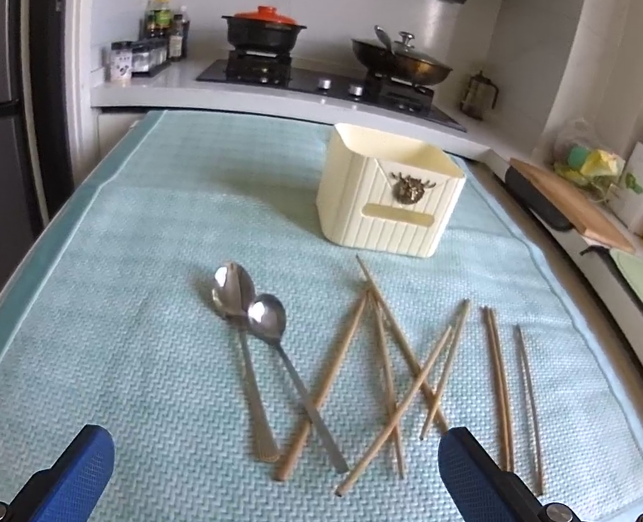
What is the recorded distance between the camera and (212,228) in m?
0.474

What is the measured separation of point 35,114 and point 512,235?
1095mm

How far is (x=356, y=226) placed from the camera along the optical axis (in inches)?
19.18

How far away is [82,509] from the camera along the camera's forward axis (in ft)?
0.235

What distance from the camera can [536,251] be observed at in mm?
649

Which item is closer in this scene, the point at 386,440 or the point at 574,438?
the point at 386,440

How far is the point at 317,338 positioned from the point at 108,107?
83.2 centimetres

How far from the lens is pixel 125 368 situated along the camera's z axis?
11.24 inches

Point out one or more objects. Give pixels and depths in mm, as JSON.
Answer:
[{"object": "light blue mat", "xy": [126, 342], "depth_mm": 307}, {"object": "cream ribbed utensil holder", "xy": [388, 194], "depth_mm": 462}]

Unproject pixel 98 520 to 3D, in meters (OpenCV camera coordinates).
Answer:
(-0.142, 0.165, 0.180)

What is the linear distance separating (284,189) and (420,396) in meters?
0.383

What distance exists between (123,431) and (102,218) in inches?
12.08

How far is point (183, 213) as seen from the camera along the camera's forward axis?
19.28 inches

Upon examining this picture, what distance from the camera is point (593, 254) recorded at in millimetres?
596

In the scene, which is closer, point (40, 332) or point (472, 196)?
point (40, 332)

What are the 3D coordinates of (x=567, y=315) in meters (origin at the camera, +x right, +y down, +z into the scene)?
(0.391, 0.068, 0.521)

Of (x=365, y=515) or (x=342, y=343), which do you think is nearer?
(x=365, y=515)

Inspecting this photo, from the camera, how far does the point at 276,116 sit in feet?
2.934
